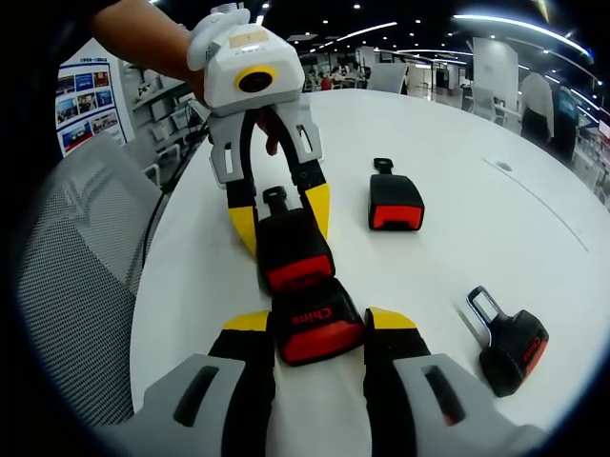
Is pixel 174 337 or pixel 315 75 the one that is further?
pixel 315 75

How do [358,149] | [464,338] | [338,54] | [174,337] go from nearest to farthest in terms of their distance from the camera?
[464,338], [174,337], [358,149], [338,54]

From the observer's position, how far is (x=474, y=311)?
0.332 ft

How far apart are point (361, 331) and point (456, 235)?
0.448 feet

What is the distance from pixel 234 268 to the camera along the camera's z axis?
16.8cm

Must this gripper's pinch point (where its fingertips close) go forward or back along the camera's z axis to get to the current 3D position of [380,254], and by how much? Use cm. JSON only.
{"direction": "forward", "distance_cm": 3.4}

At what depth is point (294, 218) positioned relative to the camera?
16.4 cm

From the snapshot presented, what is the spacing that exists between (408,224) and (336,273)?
79mm

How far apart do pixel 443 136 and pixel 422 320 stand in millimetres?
453

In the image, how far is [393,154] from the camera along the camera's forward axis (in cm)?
30.3

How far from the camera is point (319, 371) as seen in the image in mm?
98

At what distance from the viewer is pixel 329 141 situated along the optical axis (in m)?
0.380

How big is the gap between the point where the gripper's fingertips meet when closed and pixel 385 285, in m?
0.056

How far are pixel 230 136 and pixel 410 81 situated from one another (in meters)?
6.011

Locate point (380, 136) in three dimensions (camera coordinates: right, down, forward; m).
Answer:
(0.148, -0.187, 0.379)

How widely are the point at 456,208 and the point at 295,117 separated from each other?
0.638 ft

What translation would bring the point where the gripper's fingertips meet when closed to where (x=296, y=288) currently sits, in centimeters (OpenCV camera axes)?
(-1.3, -2.0, 0.2)

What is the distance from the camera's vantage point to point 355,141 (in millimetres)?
366

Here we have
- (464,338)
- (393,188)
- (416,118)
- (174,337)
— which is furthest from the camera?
(416,118)

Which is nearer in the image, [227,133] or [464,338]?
[464,338]

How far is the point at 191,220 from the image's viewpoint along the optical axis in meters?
0.239

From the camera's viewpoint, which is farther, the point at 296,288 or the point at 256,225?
the point at 256,225

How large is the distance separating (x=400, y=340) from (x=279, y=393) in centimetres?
7.9

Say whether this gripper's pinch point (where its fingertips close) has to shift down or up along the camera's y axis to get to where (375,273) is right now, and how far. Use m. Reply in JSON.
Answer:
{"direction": "up", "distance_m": 0.024}

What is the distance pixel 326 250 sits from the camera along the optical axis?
135mm

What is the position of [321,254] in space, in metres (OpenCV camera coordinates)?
(0.007, 0.019, 0.132)

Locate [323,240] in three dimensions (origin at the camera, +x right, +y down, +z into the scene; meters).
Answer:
(0.009, 0.011, 0.145)
